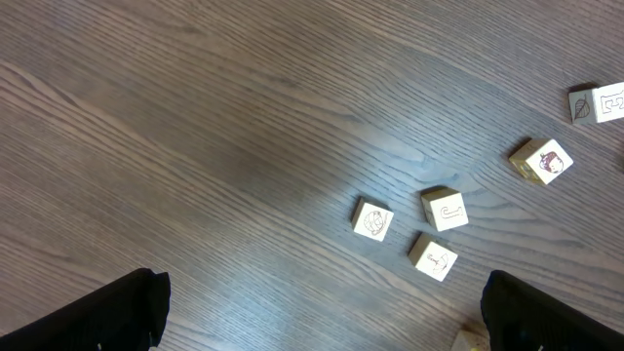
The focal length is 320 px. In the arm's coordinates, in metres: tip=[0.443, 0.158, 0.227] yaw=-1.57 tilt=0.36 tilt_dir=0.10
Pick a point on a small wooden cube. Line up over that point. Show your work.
Small wooden cube: at (443, 201)
Where the gripper would land: (320, 187)
Error right in the picture: about 0.112 m
Error up in the picture: about -0.007 m
Picture right, in the arm's axes = (cos(yaw), sin(yaw)) = (cos(-1.57), sin(-1.57)) = (0.001, -1.000)
Picture up, in the arm's axes = (-sin(yaw), cos(yaw)) = (1.000, 0.001)
Move = error right * picture right + error up * picture up = 0.112 * (0.001, -1.000) + (-0.007) * (1.000, 0.001) = (-0.007, -0.112) m
New position = tip + move = (0.443, 0.158) + (-0.007, -0.112) = (0.436, 0.046) m
Distance to move = sqrt((-0.007)^2 + (-0.112)^2) = 0.112 m
Already lined up (within 0.02 m)? 0.112 >= 0.02, so no
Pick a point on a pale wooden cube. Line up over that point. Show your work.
Pale wooden cube: at (597, 103)
Where the gripper would land: (320, 187)
Error right in the picture: about 0.238 m
Error up in the picture: about 0.082 m
Picture right, in the arm's axes = (cos(yaw), sin(yaw)) = (cos(-1.57), sin(-1.57)) = (0.001, -1.000)
Picture up, in the arm's axes = (-sin(yaw), cos(yaw)) = (1.000, 0.001)
Move = error right * picture right + error up * picture up = 0.238 * (0.001, -1.000) + 0.082 * (1.000, 0.001) = (0.082, -0.238) m
New position = tip + move = (0.443, 0.158) + (0.082, -0.238) = (0.525, -0.080) m
Distance to move = sqrt(0.082^2 + (-0.238)^2) = 0.252 m
Already lined up (within 0.02 m)? 0.252 >= 0.02, so no
